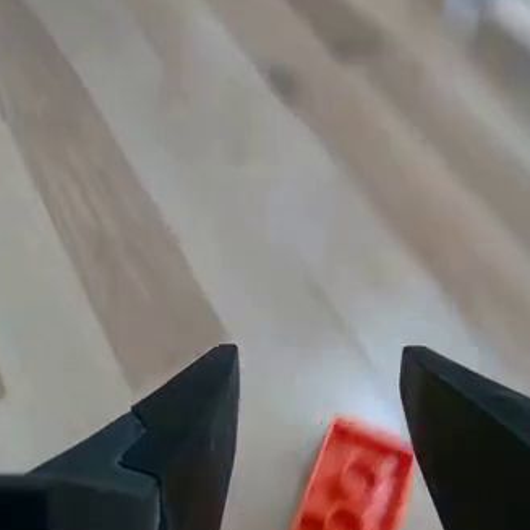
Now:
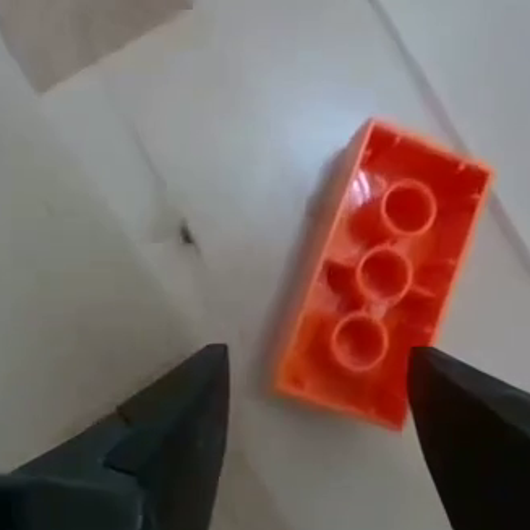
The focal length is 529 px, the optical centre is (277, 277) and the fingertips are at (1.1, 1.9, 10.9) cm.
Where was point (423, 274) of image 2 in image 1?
[372, 527]
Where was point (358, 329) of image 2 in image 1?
out of view
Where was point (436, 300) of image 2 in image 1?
out of view
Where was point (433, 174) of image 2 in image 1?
[376, 455]
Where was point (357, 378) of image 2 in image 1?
out of view
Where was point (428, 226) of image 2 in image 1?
[373, 492]
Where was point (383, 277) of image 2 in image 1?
[345, 526]
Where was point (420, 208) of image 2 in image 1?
[368, 479]
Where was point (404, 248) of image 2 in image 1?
[358, 508]
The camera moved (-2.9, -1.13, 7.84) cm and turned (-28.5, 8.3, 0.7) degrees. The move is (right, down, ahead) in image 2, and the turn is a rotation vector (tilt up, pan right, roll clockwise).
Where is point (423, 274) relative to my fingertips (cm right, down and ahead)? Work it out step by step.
Match in image 1: (372, 527)
Lens distortion: small
Corrected for the turn = (372, 527) rotated by (28.5, -8.3, -0.7) degrees = (289, 245)
Disparity in x = 289 - 423 = -134 px
Pixels from centre = 289 - 277 = 12 px
Depth = (focal length * move right - pixels from centre * move ahead) / disparity = (529 * (-2.9) - 12 * 7.84) / (-134) = (-1534.1 - 94.08) / (-134) = -1628.18 / (-134) = 12.2 cm
Right of the camera = (x - centre x) * depth / focal length = (423 - 277) * 12.2 / 529 = 3.4 cm
Down from the camera = (y - centre y) * depth / focal length = (274 - 277) * 12.2 / 529 = -0.1 cm
From the fingertips = (right, down, depth) - fingertips = (3.4, -0.1, 12.2) - (1.1, 1.9, 10.9) = (2.3, -2.0, 1.3) cm
Between the fingers? no
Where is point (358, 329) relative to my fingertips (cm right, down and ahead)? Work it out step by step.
Match in image 1: out of view, so can't triangulate
Depth by eye ~ 12.1 cm
Right of the camera = (x - centre x) * depth / focal length = (358 - 277) * 12.1 / 529 = 1.9 cm
Down from the camera = (y - centre y) * depth / focal length = (329 - 277) * 12.1 / 529 = 1.2 cm
From the fingertips = (right, down, depth) - fingertips = (1.9, 1.2, 12.1) - (1.1, 1.9, 10.9) = (0.8, -0.7, 1.2) cm
Between the fingers? maybe
